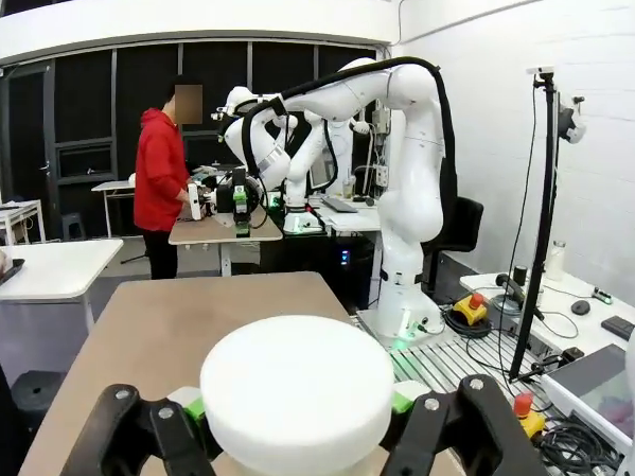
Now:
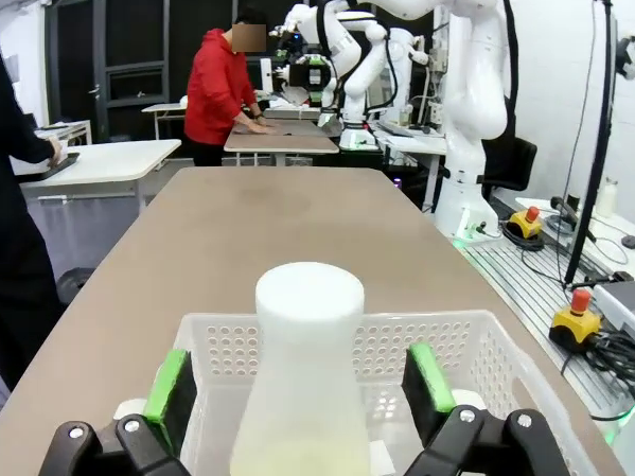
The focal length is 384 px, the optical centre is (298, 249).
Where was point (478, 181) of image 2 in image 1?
[417, 281]
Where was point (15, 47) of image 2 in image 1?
out of view
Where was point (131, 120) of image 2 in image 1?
[82, 198]
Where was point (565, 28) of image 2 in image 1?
[506, 79]
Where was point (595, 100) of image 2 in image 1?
[540, 150]
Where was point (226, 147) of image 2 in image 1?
[171, 240]
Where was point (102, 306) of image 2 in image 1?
[52, 469]
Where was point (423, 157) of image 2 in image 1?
[368, 233]
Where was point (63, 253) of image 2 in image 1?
[19, 341]
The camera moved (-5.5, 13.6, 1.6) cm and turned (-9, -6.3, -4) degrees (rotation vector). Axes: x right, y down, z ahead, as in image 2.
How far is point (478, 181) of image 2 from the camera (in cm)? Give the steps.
Same point in image 1: (417, 281)
Lens distortion: too large to triangulate
Depth ≈ 94.1 cm
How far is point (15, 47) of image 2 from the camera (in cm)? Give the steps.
Same point in image 1: out of view, so can't triangulate
Depth ≈ 369.4 cm
